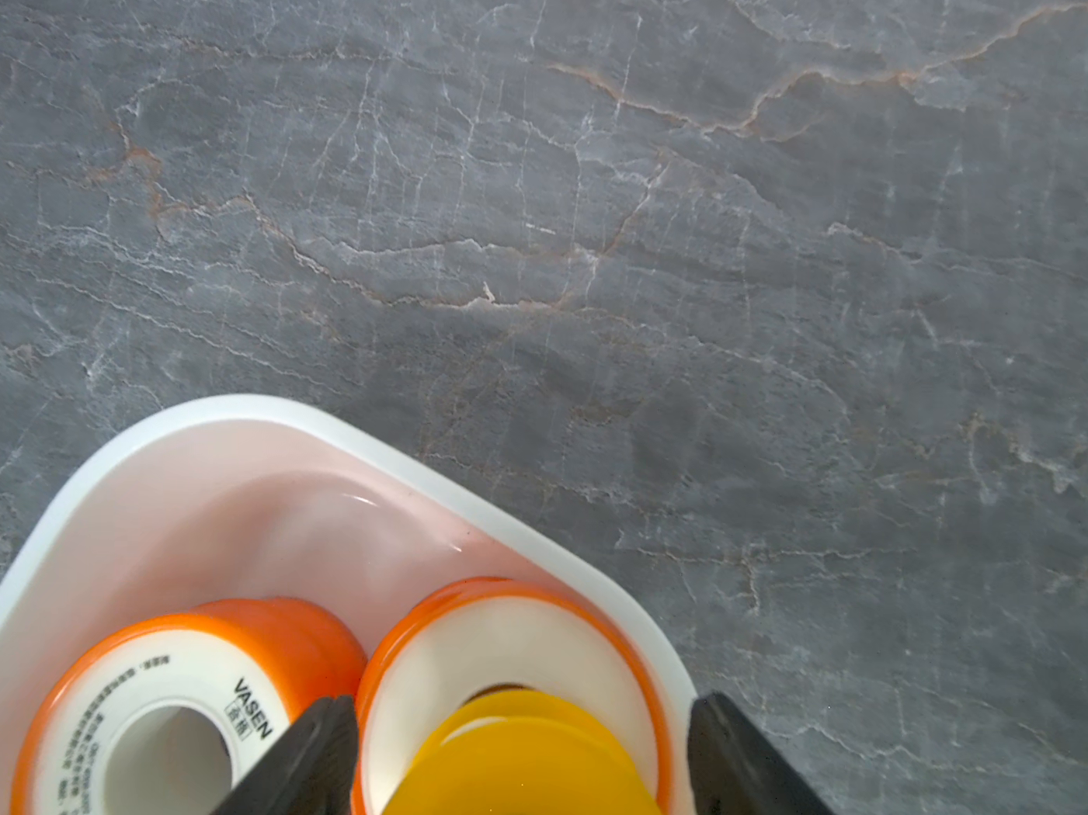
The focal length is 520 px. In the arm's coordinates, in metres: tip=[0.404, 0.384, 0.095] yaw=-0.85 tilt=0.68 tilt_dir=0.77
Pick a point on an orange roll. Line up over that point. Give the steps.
Orange roll: pixel (500, 630)
Where the gripper would land: (524, 721)
Error right in the image ~ -0.007 m
Error up in the image ~ 0.012 m
Image right, in the arm's axes = (cos(yaw), sin(yaw)) = (cos(-0.85), sin(-0.85)) = (0.660, -0.751)
Image up, in the arm's axes = (-sin(yaw), cos(yaw)) = (0.751, 0.660)
Move = error right * image right + error up * image up = -0.007 * (0.660, -0.751) + 0.012 * (0.751, 0.660) = (0.004, 0.013) m
New position = tip + move = (0.404, 0.384) + (0.004, 0.013) = (0.408, 0.397) m
Length of the move = sqrt(0.004**2 + 0.013**2) = 0.014 m
Already lined up (within 0.02 m)? 0.014 < 0.02, so yes
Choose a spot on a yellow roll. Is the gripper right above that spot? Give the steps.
Yellow roll: pixel (517, 799)
Where the gripper would land: (524, 721)
Error right in the image ~ -0.001 m
Error up in the image ~ -0.012 m
Image right, in the arm's axes = (cos(yaw), sin(yaw)) = (cos(-0.85), sin(-0.85)) = (0.660, -0.751)
Image up, in the arm's axes = (-sin(yaw), cos(yaw)) = (0.751, 0.660)
Move = error right * image right + error up * image up = -0.001 * (0.660, -0.751) + (-0.012) * (0.751, 0.660) = (-0.010, -0.007) m
New position = tip + move = (0.404, 0.384) + (-0.010, -0.007) = (0.394, 0.377) m
Length of the move = sqrt((-0.010)**2 + (-0.007)**2) = 0.012 m
Lined up (within 0.02 m)? 0.012 < 0.02, so yes
